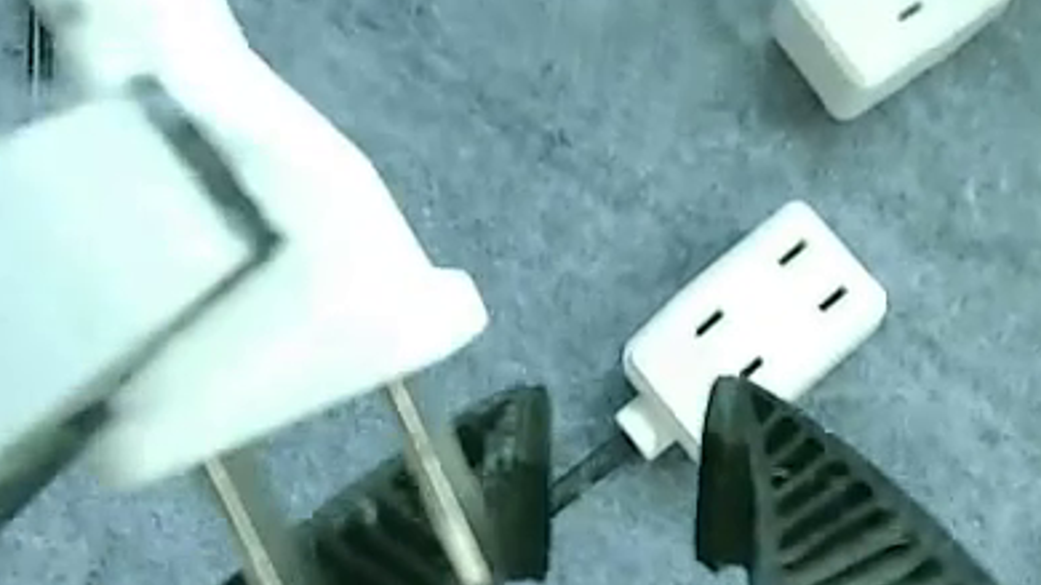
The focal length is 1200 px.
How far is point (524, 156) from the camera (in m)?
0.253
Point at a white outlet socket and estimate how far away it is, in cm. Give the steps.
Pixel: (759, 316)
Opposite edges: (628, 436), (849, 252)
Size in the image = sqrt((849 - 628)**2 + (436 - 252)**2) = 288 px
Actual size ~ 5.7 cm
Distance = focal length * actual size / size in the image = 1200 * 5.7 / 288 = 23.8 cm
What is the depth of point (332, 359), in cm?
7.9
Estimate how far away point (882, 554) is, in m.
0.095
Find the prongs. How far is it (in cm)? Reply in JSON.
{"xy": [444, 492], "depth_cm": 9.6}
